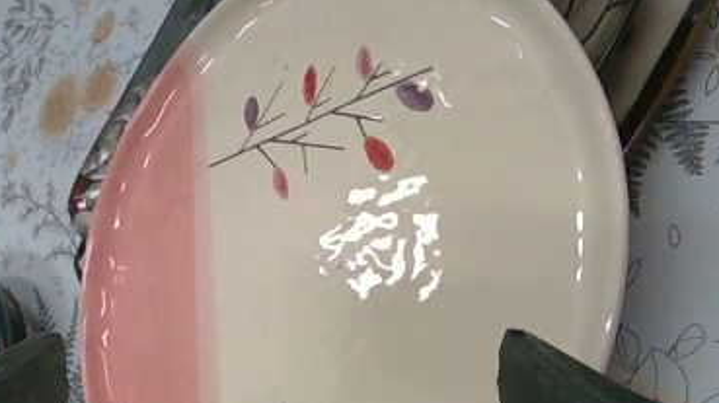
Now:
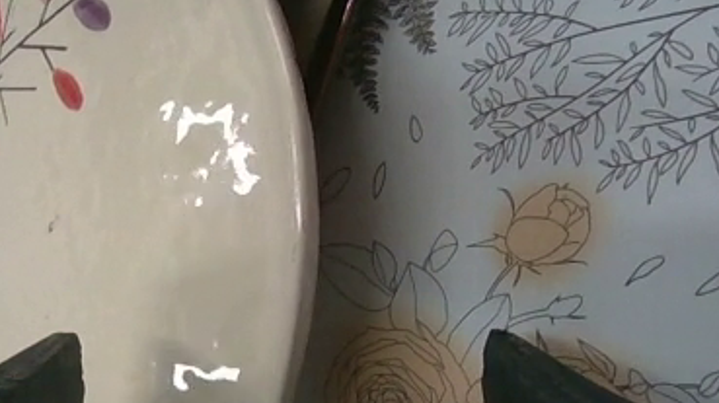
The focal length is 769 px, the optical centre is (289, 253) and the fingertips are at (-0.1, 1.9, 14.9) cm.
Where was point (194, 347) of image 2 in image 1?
[464, 397]
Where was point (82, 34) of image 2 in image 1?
[401, 111]
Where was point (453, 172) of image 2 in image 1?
[707, 276]
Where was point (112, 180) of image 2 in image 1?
[410, 235]
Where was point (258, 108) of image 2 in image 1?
[577, 199]
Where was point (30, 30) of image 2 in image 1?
[345, 101]
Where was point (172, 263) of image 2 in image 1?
[463, 313]
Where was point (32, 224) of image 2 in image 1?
[317, 259]
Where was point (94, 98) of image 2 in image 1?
[405, 165]
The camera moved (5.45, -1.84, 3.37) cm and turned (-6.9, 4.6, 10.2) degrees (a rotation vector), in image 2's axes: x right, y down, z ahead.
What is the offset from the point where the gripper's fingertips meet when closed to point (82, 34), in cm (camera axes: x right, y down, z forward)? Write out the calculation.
In image 1: (401, 111)
Lens distortion: small
With the camera's turn undone = (401, 111) rotated by (6.9, -4.6, -10.2) degrees = (305, 2)
Parallax in x = 305 - 82 = 223 px
Pixels from centre = 305 - 289 = 16 px
Depth = (focal length * move right - pixels from centre * move ahead) / parallax = (769 * 5.45 - 16 * 3.37) / 223 = (4191.05 - 53.92) / 223 = 4137.13 / 223 = 18.6 cm
Right of the camera = (x - centre x) * depth / focal length = (82 - 289) * 18.6 / 769 = -5.0 cm
Down from the camera = (y - centre y) * depth / focal length = (34 - 253) * 18.6 / 769 = -5.3 cm
Offset = (right, down, depth) - fingertips = (-5.0, -5.3, 18.6) - (-0.1, 1.9, 14.9) = (-4.9, -7.2, 3.7) cm
Would closing now pinch that exact spot? no
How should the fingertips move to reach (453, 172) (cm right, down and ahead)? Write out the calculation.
In image 1: (707, 276)
Lens distortion: small
With the camera's turn undone = (707, 276) rotated by (6.9, -4.6, -10.2) degrees = (623, 118)
Parallax in x = 623 - 453 = 170 px
Pixels from centre = 623 - 289 = 334 px
Depth = (focal length * move right - pixels from centre * move ahead) / parallax = (769 * 5.45 - 334 * 3.37) / 170 = (4191.05 - 1125.58) / 170 = 3065.47 / 170 = 18.0 cm
Right of the camera = (x - centre x) * depth / focal length = (453 - 289) * 18.0 / 769 = 3.8 cm
Down from the camera = (y - centre y) * depth / focal length = (172 - 253) * 18.0 / 769 = -1.9 cm
Offset = (right, down, depth) - fingertips = (3.8, -1.9, 18.0) - (-0.1, 1.9, 14.9) = (3.9, -3.8, 3.1) cm
Would closing now pinch that exact spot? no
